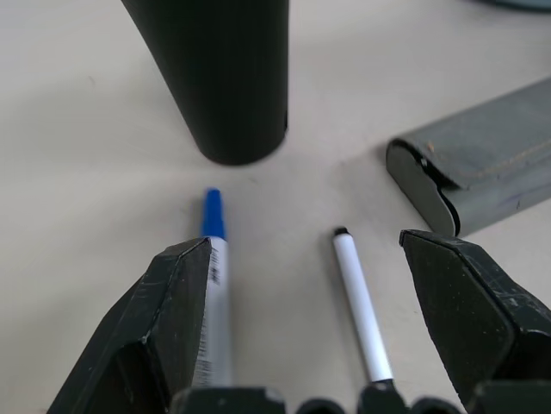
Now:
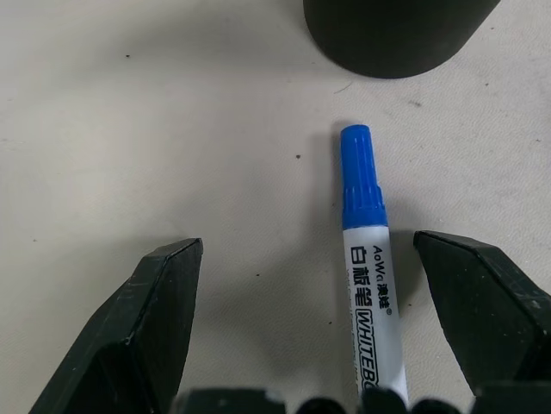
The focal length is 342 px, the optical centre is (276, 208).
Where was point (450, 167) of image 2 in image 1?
[269, 211]
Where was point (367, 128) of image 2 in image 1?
[220, 191]
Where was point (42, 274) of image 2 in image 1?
[3, 287]
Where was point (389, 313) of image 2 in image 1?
[217, 289]
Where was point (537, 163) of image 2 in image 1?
[320, 207]
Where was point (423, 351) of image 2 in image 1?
[246, 321]
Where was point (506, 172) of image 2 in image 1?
[302, 212]
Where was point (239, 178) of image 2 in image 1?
[144, 224]
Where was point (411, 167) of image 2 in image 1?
[246, 212]
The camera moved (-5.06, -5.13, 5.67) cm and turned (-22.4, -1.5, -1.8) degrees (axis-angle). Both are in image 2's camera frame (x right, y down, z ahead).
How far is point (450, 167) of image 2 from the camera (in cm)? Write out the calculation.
In image 1: (269, 211)
Lens distortion: small
Without the rotation = (269, 211) rotated by (22.4, 1.5, 1.8) degrees = (280, 70)
Shift in x = 280 - 450 = -170 px
Pixels from centre = 280 - 276 = 4 px
Depth = (focal length · move right - pixels from centre · move ahead) / shift = (342 · (-5.06) - 4 · 5.67) / (-170) = (-1730.52 - 22.68) / (-170) = -1753.2 / (-170) = 10.3 cm
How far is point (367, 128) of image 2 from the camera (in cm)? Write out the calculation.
In image 1: (220, 191)
Lens distortion: small
Without the rotation = (220, 191) rotated by (22.4, 1.5, 1.8) degrees = (227, 45)
Shift in x = 227 - 367 = -140 px
Pixels from centre = 227 - 276 = -49 px
Depth = (focal length · move right - pixels from centre · move ahead) / shift = (342 · (-5.06) - (-49) · 5.67) / (-140) = (-1730.52 - (-277.83)) / (-140) = -1452.69 / (-140) = 10.4 cm
